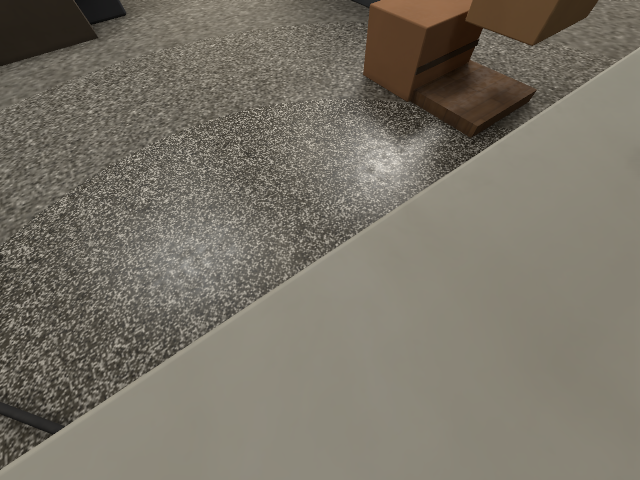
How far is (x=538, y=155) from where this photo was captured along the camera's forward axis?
0.336 m

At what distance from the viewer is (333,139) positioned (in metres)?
1.554

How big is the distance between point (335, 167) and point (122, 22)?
10.525 feet

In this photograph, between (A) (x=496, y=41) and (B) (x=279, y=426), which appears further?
(A) (x=496, y=41)

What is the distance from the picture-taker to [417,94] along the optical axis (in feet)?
5.410

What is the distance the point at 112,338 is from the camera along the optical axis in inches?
39.22

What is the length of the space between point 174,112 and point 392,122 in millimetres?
1541

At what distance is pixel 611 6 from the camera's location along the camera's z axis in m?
2.352

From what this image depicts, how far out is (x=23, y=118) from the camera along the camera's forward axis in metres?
1.820

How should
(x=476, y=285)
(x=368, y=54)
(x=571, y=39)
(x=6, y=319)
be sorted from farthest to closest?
(x=571, y=39) > (x=368, y=54) > (x=6, y=319) > (x=476, y=285)

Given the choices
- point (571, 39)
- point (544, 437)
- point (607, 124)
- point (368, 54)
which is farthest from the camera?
point (571, 39)

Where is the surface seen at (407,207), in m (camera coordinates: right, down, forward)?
(0.107, -0.040, 0.301)

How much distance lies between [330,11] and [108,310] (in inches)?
128.38

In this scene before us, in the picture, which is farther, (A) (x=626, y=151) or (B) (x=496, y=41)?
(B) (x=496, y=41)

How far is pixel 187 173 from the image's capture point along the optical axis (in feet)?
4.776

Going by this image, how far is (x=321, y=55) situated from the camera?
2110mm

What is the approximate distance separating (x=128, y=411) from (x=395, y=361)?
0.231 meters

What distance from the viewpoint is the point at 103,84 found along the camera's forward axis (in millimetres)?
2020

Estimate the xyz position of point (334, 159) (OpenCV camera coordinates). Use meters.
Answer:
(0.086, -0.478, 1.462)

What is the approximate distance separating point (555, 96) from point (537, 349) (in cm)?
230.1

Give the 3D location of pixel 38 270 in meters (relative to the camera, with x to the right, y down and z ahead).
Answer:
(-1.337, 0.145, 1.169)

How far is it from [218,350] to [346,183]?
4.042 feet
